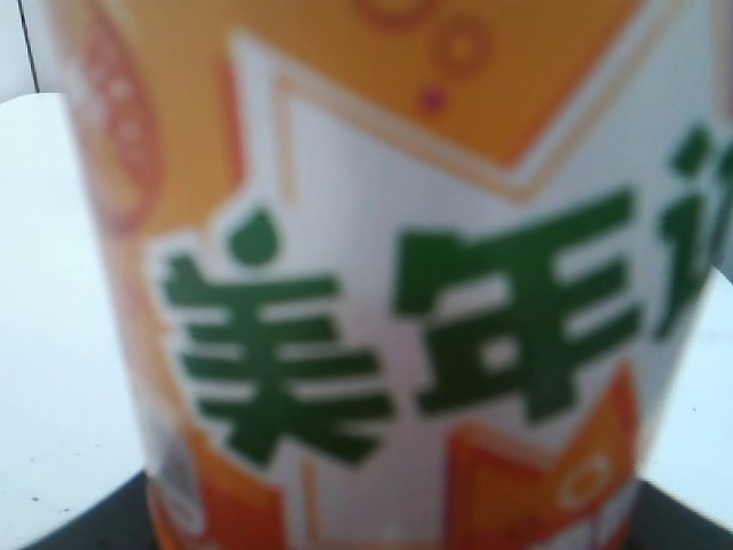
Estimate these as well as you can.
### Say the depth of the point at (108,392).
231 mm

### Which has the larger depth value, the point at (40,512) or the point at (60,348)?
The point at (60,348)

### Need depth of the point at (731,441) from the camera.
225 mm

